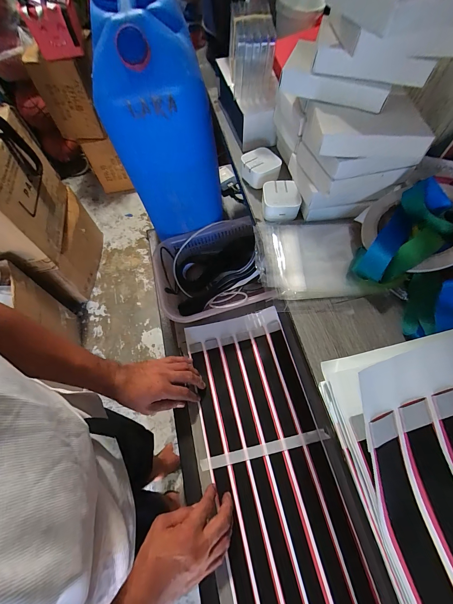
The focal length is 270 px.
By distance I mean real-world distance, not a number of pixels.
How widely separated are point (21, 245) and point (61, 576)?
117.1cm

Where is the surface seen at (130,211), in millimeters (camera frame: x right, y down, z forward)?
(-674, -636, 1894)

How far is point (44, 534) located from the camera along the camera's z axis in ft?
0.759

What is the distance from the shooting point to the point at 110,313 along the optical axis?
154.0 centimetres

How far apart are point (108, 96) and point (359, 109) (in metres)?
0.347

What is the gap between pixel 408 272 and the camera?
0.937ft

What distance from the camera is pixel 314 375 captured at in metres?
0.264

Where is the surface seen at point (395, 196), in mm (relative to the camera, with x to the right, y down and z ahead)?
(190, -118, 303)

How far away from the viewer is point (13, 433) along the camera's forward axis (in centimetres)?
24.2

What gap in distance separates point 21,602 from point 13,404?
141mm

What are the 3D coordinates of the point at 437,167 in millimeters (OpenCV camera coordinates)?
(237, -152, 303)

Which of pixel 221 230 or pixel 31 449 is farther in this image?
pixel 221 230

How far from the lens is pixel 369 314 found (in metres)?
0.293

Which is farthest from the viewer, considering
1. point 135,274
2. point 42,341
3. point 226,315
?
point 135,274

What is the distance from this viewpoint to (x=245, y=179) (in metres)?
0.377

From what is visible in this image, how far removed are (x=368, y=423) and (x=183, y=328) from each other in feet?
1.466

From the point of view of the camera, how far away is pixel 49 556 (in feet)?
0.743

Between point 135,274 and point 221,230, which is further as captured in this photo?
point 135,274

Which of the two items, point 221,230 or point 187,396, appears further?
point 221,230

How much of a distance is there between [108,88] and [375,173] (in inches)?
15.18

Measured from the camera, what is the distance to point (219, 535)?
0.397m

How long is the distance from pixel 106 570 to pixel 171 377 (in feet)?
0.890

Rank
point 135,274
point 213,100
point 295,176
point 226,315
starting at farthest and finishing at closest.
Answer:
1. point 135,274
2. point 226,315
3. point 213,100
4. point 295,176
